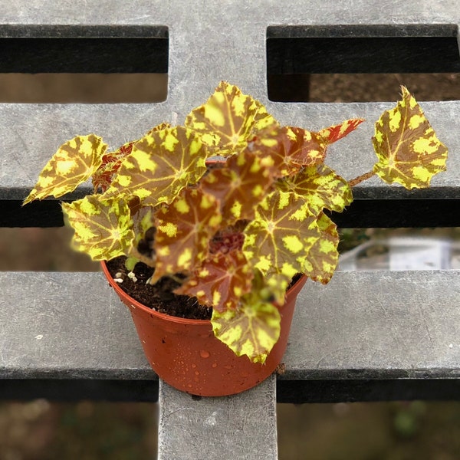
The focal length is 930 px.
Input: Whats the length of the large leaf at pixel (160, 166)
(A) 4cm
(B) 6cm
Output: B
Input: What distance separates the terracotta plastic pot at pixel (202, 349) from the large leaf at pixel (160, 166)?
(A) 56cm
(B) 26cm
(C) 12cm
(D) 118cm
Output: C
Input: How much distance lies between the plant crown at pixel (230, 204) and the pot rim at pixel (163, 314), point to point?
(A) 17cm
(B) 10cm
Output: B
